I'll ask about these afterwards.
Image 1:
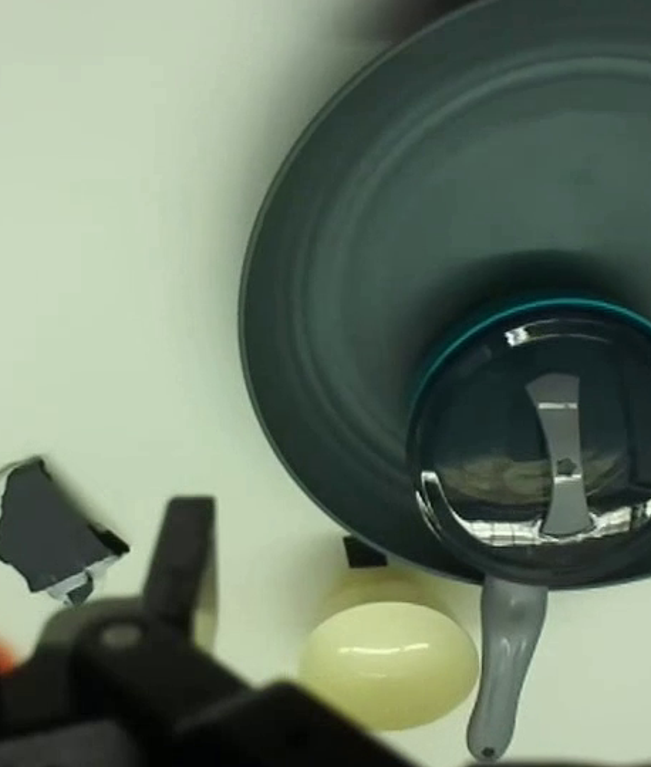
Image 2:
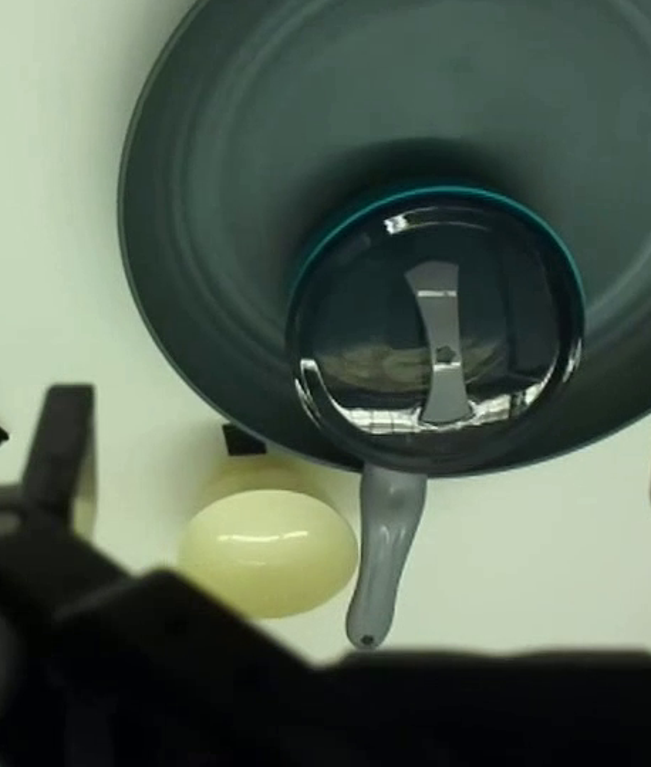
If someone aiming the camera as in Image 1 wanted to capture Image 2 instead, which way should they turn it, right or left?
right
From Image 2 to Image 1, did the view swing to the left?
yes
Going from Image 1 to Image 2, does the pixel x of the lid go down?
yes
